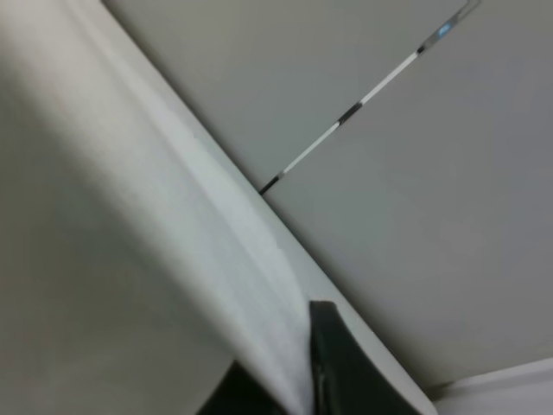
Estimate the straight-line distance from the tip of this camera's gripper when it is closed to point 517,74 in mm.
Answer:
527

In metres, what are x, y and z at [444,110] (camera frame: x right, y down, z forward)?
(0.198, -0.117, 0.610)

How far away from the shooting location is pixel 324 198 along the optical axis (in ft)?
2.517

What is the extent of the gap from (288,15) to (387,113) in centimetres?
17.5

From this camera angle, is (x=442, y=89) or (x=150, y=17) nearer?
(x=442, y=89)

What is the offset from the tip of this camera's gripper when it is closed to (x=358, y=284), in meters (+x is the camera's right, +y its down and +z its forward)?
(0.126, 0.085, 0.694)

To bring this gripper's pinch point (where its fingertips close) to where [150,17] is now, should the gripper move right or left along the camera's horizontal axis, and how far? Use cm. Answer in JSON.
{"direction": "left", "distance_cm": 18.9}

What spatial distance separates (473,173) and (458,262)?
13.4 cm

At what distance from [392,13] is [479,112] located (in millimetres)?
148

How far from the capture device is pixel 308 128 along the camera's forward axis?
723mm

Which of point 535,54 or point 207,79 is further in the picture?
point 207,79

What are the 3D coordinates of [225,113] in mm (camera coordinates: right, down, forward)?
(-75, -147, 793)

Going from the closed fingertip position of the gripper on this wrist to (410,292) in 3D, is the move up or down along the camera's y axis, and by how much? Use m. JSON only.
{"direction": "down", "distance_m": 0.089}

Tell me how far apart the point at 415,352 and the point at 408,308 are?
0.278 ft

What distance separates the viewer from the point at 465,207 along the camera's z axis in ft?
2.149

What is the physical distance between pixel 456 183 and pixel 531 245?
114 mm

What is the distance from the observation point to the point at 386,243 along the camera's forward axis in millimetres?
746

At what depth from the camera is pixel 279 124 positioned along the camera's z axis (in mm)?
746

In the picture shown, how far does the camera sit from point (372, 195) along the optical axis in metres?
0.719

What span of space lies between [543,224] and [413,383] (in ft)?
1.069

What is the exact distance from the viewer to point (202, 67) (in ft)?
2.541

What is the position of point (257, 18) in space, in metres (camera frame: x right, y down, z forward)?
(-0.023, -0.251, 0.684)

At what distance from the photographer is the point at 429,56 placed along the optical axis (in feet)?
1.937

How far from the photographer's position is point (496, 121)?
585mm

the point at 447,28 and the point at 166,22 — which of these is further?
the point at 166,22
